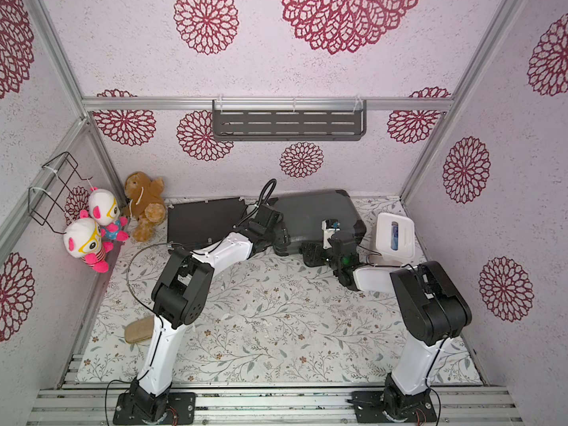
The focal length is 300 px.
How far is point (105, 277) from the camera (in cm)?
104.1
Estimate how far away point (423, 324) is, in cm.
50.5
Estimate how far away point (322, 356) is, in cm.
84.2
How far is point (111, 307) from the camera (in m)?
0.94
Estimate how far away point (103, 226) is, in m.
0.95
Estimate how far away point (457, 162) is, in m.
0.97
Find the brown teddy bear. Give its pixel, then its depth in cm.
(145, 194), 111.8 cm
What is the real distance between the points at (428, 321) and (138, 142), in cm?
102.2
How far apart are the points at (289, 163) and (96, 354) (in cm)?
91.0
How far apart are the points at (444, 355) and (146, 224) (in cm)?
102.4
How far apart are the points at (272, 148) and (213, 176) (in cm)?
26.5
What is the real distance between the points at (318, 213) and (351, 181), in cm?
28.0
